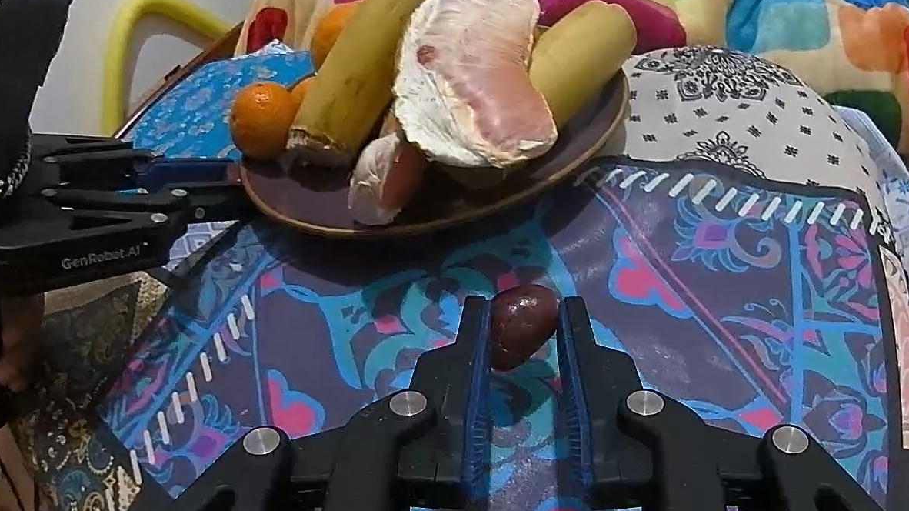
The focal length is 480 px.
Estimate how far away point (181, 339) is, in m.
0.15
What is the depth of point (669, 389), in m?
0.13
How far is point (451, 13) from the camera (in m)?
0.17
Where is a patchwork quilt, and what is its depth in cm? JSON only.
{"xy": [880, 8], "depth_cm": 38.7}
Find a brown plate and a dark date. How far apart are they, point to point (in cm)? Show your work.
Brown plate: at (307, 199), depth ≈ 19.0 cm
Dark date: at (521, 314), depth ≈ 11.6 cm
Offset across the image ≈ 9.5 cm
Depth offset = 19.0 - 11.6 = 7.4 cm
Total distance = √(offset across the image² + depth offset²) = √(9.5² + 7.4²) = 12.0 cm
